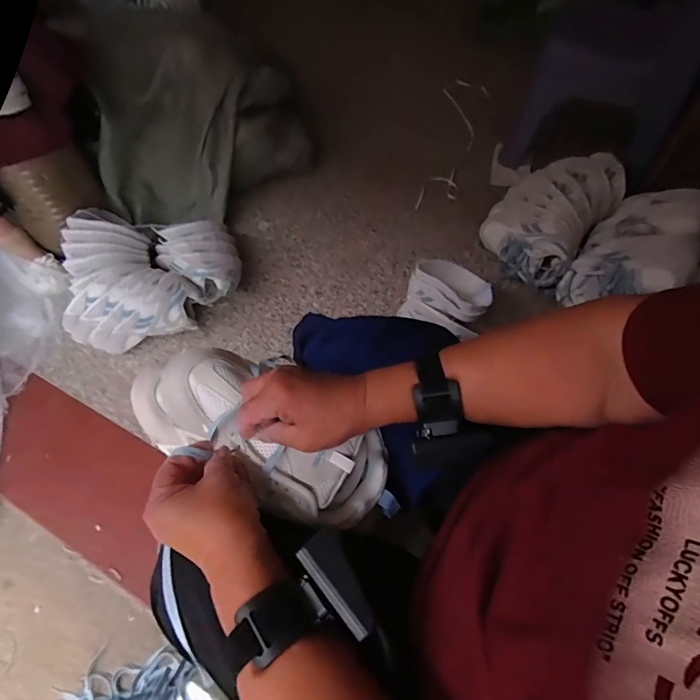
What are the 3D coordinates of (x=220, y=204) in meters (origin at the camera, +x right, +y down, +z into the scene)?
(-0.337, -0.379, 1.130)

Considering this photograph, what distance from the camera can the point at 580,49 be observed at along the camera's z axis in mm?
981

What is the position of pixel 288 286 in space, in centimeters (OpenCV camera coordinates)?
(-15.3, -15.8, 108.2)

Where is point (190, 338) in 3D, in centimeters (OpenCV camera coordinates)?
(-36.8, -2.5, 100.0)

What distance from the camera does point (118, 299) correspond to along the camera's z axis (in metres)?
0.910

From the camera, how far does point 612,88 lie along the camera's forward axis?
3.303ft

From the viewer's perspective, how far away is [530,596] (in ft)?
0.829

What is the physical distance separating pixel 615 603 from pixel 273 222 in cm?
114.7

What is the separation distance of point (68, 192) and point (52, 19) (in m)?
0.748

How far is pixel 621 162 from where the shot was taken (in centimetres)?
102.7

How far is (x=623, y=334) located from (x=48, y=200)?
118.1cm

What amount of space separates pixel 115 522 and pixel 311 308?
1.937 feet

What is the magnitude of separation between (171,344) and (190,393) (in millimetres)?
635

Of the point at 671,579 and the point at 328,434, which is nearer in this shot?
the point at 671,579

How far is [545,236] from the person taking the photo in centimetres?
95.1

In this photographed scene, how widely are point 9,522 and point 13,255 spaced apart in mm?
638

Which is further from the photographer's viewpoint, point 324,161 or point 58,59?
point 324,161

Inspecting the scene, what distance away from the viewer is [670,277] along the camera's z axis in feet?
2.781

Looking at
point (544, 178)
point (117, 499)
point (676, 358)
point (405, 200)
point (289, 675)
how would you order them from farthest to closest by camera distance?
point (405, 200) → point (544, 178) → point (117, 499) → point (676, 358) → point (289, 675)

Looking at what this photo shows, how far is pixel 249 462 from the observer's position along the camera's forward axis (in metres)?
0.388

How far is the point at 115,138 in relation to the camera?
1.067 m

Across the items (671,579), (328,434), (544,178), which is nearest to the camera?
(671,579)

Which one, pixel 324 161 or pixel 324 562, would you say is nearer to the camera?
pixel 324 562
